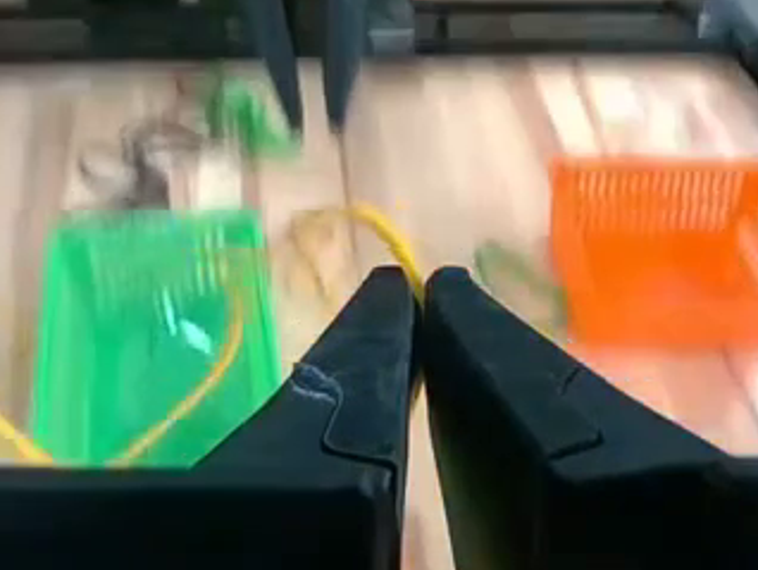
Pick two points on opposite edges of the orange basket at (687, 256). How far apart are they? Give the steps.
Real span ≈ 11.9 cm
Edges: (697, 160), (697, 347)
Span in pixels = 347 - 160 = 187 px
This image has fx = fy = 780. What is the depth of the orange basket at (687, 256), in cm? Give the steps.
Depth = focal length * real span / span in pixels = 780 * 11.9 / 187 = 49.6 cm
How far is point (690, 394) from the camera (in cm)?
44.2
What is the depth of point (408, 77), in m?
0.61
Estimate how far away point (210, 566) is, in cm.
3.5
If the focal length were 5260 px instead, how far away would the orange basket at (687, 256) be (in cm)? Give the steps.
Depth = focal length * real span / span in pixels = 5260 * 11.9 / 187 = 334.7 cm
